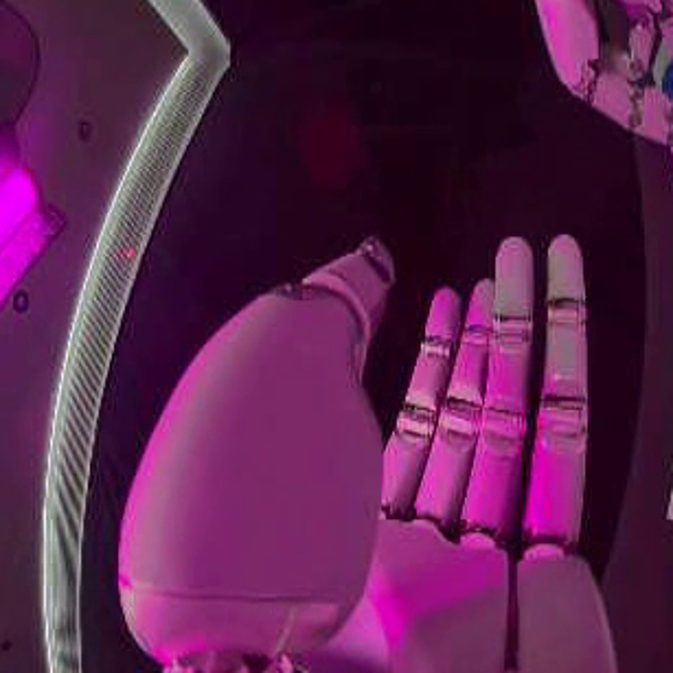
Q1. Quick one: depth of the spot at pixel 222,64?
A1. approx. 115.5 centimeters

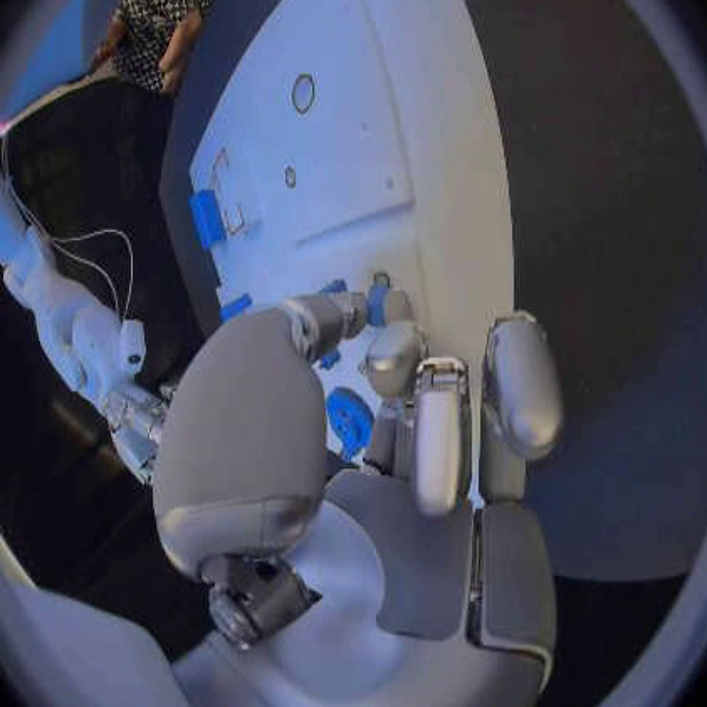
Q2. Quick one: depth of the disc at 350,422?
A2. approx. 23.1 centimeters

